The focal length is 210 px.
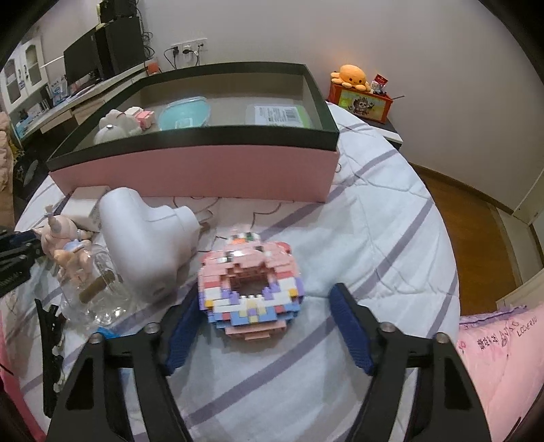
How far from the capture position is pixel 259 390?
82mm

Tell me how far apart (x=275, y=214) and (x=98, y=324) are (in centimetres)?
14.3

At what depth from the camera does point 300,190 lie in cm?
14.4

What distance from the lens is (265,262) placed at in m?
0.099

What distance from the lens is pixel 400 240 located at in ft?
0.434

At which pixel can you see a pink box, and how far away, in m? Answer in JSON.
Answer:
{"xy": [204, 170], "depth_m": 0.133}

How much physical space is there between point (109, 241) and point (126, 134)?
0.158m

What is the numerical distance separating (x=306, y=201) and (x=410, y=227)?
8.7 cm

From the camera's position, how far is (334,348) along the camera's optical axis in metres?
0.095

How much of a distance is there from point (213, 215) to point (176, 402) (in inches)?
4.82

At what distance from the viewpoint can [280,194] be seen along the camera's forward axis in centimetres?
14.8

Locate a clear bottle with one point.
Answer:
(99, 299)

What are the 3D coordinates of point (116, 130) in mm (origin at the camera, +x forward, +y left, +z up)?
(152, 153, 104)

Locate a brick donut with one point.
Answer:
(250, 292)

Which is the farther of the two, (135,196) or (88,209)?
(88,209)

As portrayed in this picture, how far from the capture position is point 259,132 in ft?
0.364

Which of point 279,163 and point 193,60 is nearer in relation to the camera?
point 279,163

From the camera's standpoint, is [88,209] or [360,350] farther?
[88,209]

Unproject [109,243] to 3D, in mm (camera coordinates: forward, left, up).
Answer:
(83, 79, -5)

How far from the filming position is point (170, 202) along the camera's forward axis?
0.151 meters
